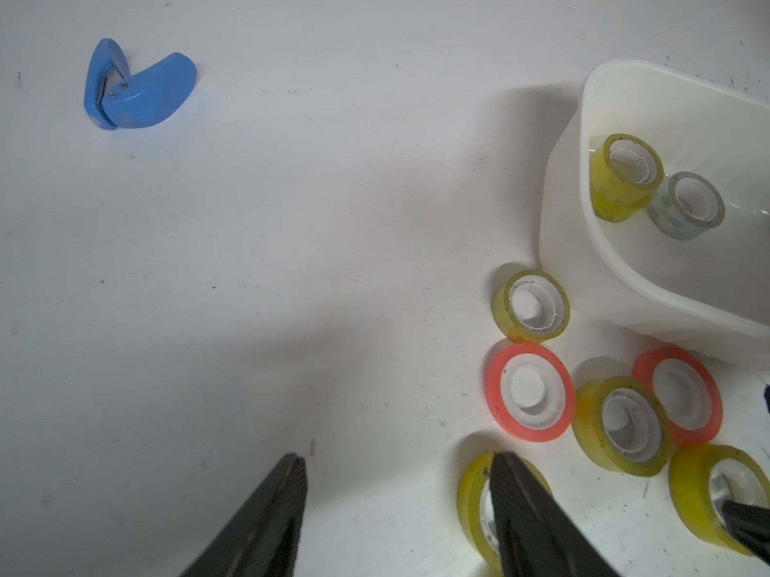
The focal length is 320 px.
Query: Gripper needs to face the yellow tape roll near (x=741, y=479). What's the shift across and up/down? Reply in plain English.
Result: You'd go 19.5 cm right and 8.9 cm down.
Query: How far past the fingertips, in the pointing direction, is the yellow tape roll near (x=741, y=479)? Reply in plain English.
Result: About 5.4 cm.
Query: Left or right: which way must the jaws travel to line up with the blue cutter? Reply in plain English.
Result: It's left for the blue cutter.
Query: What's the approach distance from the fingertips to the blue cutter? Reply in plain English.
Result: About 16.5 cm along the axis.
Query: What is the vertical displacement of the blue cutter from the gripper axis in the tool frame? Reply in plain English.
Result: Around 9.1 cm up, I think.
